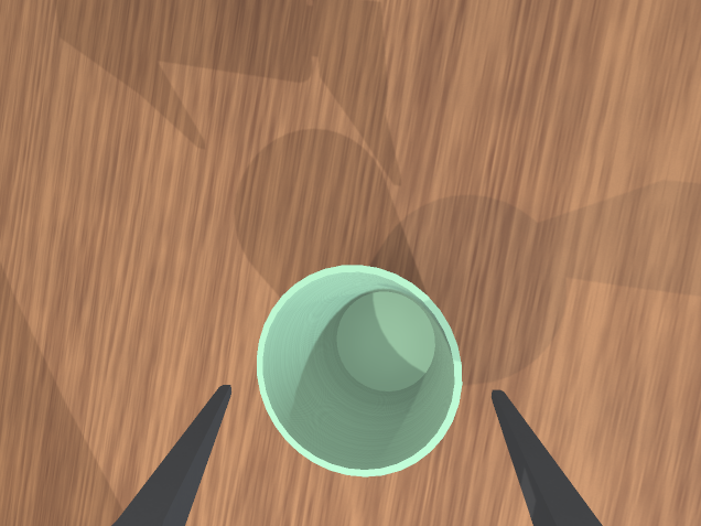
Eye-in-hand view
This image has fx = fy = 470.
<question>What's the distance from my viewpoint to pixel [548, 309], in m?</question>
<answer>about 0.251 m</answer>
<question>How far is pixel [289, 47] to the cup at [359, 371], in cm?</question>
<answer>about 19.9 cm</answer>
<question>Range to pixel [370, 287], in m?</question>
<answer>about 0.250 m</answer>
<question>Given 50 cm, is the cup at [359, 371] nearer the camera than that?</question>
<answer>yes</answer>
